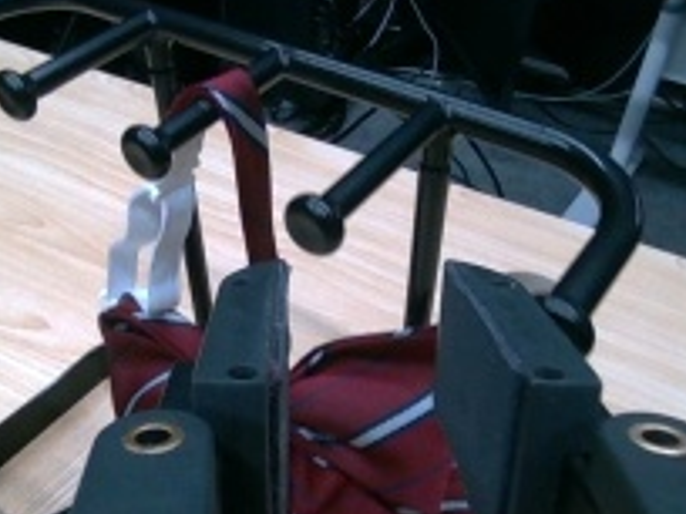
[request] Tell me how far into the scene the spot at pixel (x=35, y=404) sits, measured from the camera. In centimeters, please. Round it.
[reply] 30 cm
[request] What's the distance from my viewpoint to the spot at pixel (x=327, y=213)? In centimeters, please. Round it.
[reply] 14 cm
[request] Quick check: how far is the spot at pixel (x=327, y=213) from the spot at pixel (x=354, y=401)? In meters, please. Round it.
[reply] 0.09 m
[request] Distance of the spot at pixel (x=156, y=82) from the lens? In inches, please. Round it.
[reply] 8 in
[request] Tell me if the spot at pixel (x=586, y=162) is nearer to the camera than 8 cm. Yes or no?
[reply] No
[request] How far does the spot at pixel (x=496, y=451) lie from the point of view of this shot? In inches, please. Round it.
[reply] 3 in
